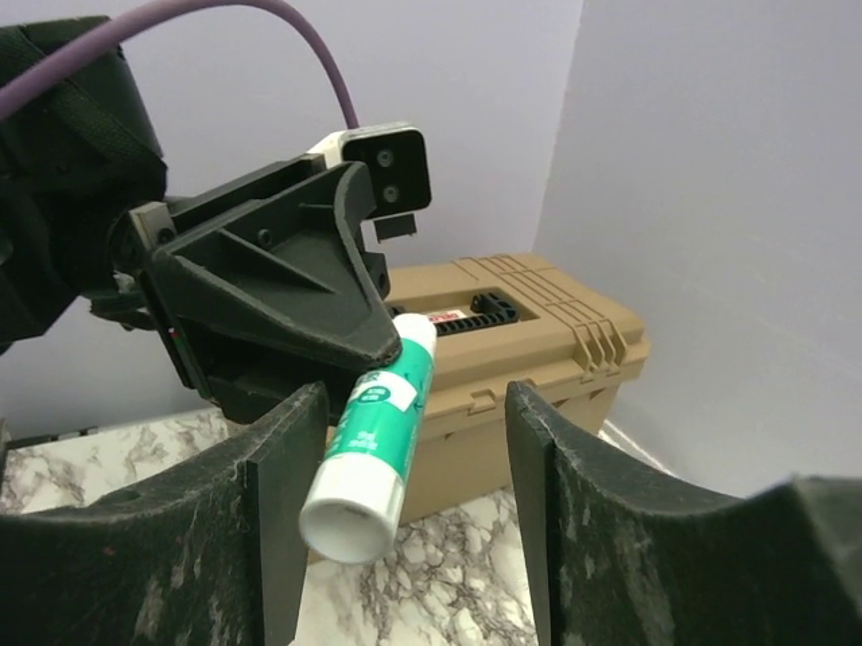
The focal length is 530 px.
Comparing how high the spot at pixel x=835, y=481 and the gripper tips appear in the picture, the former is lower.
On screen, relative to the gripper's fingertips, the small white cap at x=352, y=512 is lower.
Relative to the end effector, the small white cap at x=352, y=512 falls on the left.
